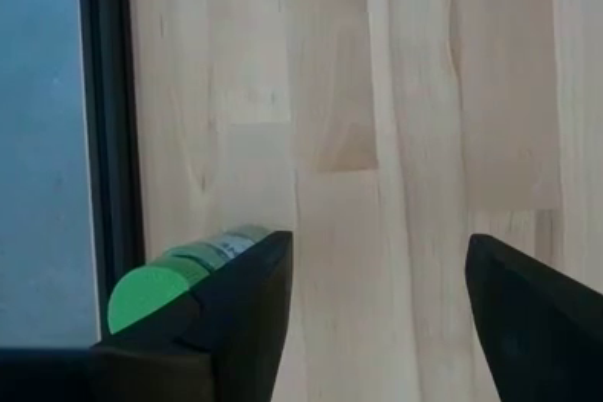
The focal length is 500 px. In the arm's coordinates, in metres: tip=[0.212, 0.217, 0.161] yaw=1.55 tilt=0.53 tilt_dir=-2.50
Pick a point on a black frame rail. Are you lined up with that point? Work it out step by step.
Black frame rail: at (121, 90)
Where the gripper would land: (461, 223)
Error right in the picture ≈ -0.199 m
Error up in the picture ≈ 0.080 m
Picture right, in the arm's axes = (cos(yaw), sin(yaw)) = (cos(1.55), sin(1.55)) = (0.021, 1.000)
Picture up, in the arm's axes = (-sin(yaw), cos(yaw)) = (-1.000, 0.021)
Move = error right * picture right + error up * picture up = -0.199 * (0.021, 1.000) + 0.080 * (-1.000, 0.021) = (-0.084, -0.197) m
Goal = tip + move = (0.212, 0.217) + (-0.084, -0.197) = (0.128, 0.020) m
Distance to move = sqrt((-0.084)^2 + (-0.197)^2) = 0.214 m
Lined up (within 0.02 m)? 0.214 >= 0.02, so no
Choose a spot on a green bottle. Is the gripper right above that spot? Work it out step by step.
Green bottle: at (158, 291)
Where the gripper would land: (461, 223)
Error right in the picture ≈ -0.110 m
Error up in the picture ≈ -0.024 m
Picture right, in the arm's axes = (cos(yaw), sin(yaw)) = (cos(1.55), sin(1.55)) = (0.021, 1.000)
Picture up, in the arm's axes = (-sin(yaw), cos(yaw)) = (-1.000, 0.021)
Move = error right * picture right + error up * picture up = -0.110 * (0.021, 1.000) + (-0.024) * (-1.000, 0.021) = (0.022, -0.111) m
Goal = tip + move = (0.212, 0.217) + (0.022, -0.111) = (0.234, 0.106) m
Distance to move = sqrt(0.022^2 + (-0.111)^2) = 0.113 m
Lined up (within 0.02 m)? 0.113 >= 0.02, so no
